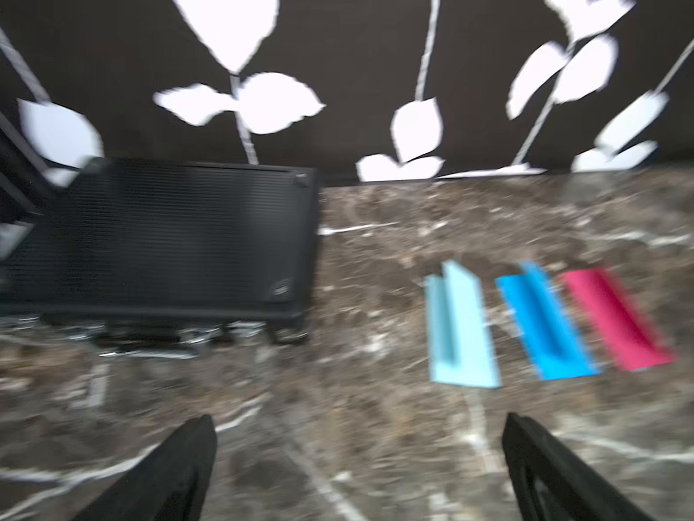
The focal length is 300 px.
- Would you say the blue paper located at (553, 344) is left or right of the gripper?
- Right.
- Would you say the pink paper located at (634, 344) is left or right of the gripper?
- Right.
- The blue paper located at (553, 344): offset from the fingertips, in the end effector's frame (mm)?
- 209mm to the right, 135mm down, 188mm forward.
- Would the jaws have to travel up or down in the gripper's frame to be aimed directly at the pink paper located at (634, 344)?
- Down.
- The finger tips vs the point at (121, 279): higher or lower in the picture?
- Lower.
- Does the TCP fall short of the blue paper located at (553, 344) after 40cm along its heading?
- No.
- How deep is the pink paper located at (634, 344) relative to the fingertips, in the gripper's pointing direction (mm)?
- 193mm.
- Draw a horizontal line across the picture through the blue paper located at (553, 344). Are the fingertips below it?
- Yes.
